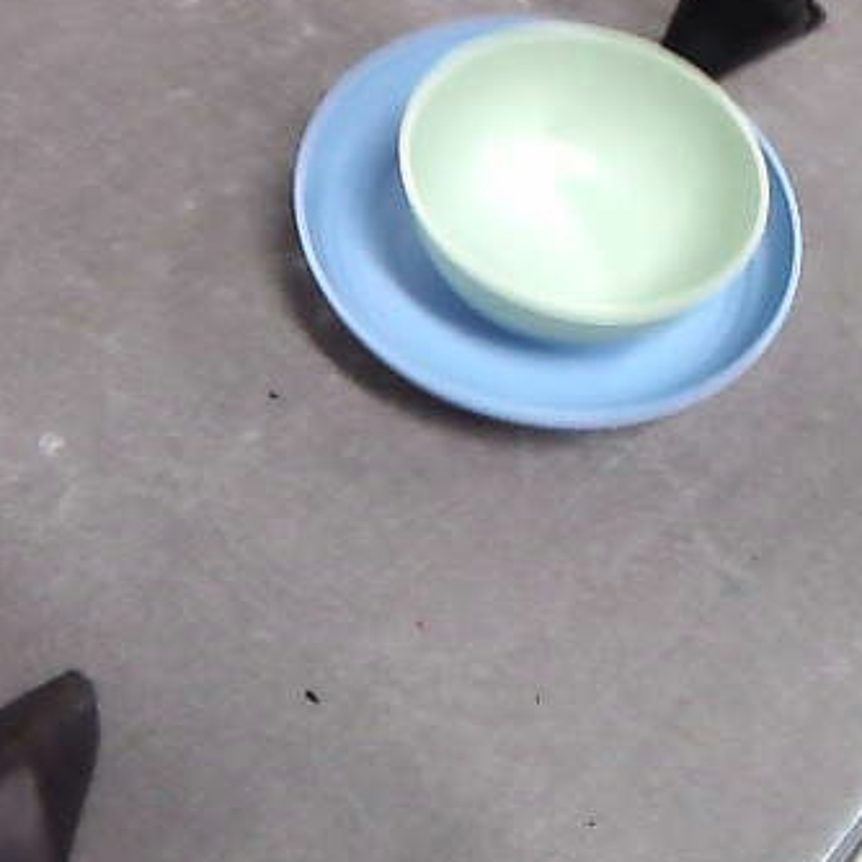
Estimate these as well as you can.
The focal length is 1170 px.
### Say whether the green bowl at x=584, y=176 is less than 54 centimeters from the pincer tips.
yes

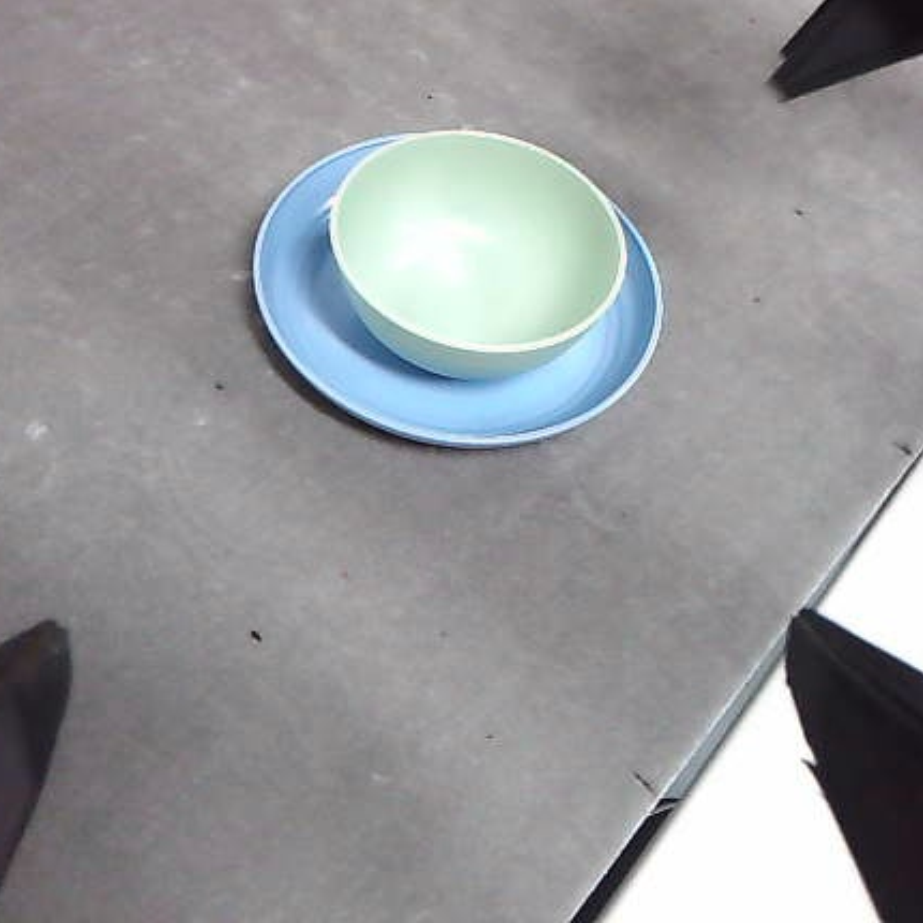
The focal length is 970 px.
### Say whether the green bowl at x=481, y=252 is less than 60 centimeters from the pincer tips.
yes

